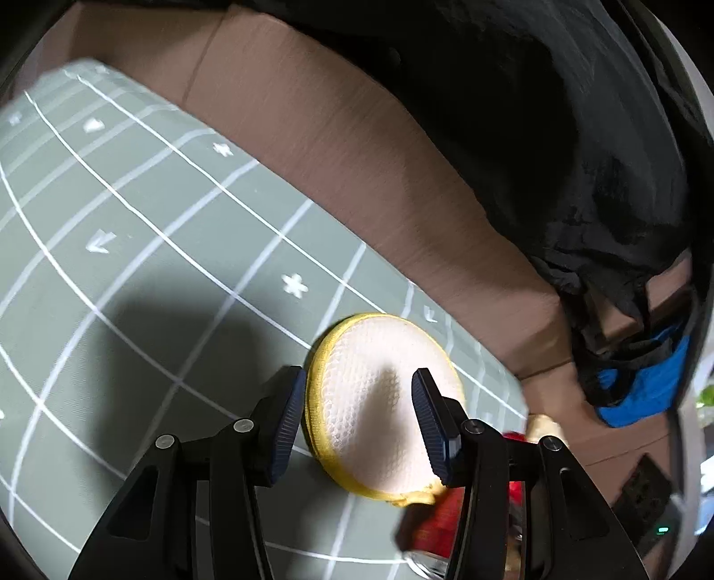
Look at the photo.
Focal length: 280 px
distance from camera to the spot at pixel (369, 322) - 15.3 cm
camera depth of the grey-green grid mat seen at (134, 223) - 9.8 cm
the spot at pixel (285, 72) ↔ the grey-green grid mat seen at (134, 223) distance - 12.4 cm
depth at the brown cardboard wall seen at (357, 147) - 15.1 cm
the spot at pixel (285, 72) camera range - 12.0 cm
